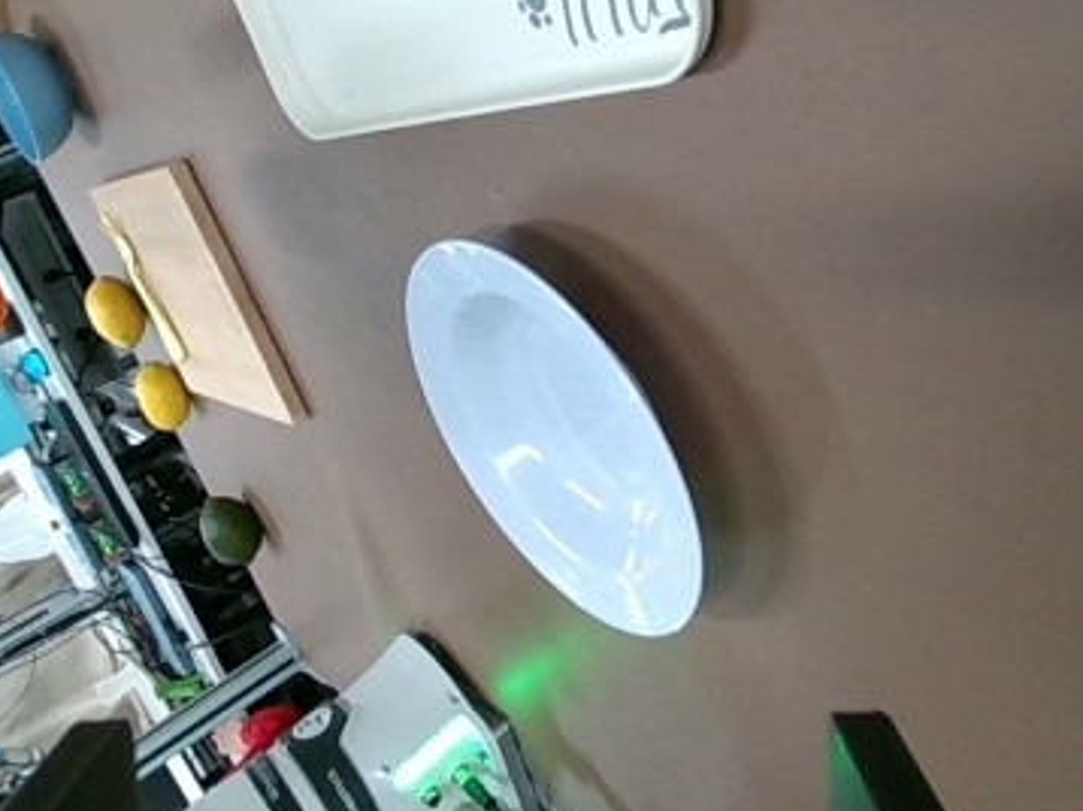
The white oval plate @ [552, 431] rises 3.4 cm from the table.
